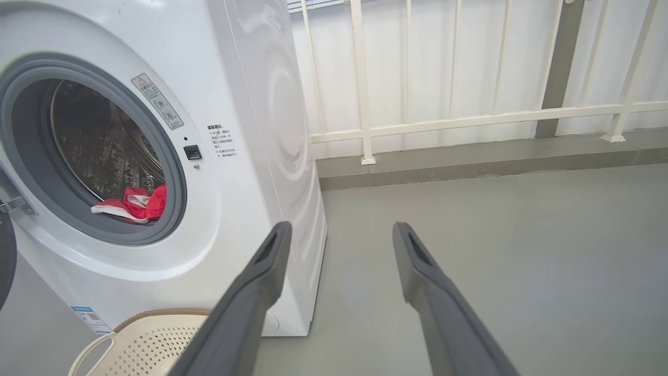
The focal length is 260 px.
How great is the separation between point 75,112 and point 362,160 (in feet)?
3.097

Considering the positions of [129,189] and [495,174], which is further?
[495,174]

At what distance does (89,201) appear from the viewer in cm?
51.7

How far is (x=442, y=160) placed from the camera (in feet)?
3.687

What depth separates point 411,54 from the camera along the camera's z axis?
101.9 cm

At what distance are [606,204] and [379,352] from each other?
2.840 ft

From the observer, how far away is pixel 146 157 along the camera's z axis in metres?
0.660

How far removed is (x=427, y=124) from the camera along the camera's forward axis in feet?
3.598

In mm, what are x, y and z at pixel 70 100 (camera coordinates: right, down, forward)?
(-506, -165, 472)

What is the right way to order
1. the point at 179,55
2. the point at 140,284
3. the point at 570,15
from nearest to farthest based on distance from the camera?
1. the point at 179,55
2. the point at 140,284
3. the point at 570,15

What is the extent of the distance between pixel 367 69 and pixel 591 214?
0.924 metres

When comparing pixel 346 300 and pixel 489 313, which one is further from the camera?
pixel 346 300

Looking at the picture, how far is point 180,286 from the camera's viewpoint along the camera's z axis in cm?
50.7

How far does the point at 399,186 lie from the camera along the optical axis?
1.111 metres

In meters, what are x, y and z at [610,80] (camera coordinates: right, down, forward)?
(1.129, -0.428, 0.978)

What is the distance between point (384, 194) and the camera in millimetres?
1067

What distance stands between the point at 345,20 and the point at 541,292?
1.081 metres

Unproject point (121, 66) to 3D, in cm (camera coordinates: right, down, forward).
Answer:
(-28.7, -16.3, 33.8)

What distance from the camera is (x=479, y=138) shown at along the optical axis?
3.984ft

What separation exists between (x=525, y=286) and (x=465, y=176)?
56.8 centimetres

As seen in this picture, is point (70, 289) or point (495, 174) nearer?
point (70, 289)

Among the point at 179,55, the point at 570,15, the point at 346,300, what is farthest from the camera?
the point at 570,15

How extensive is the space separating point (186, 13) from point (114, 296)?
60.0 centimetres
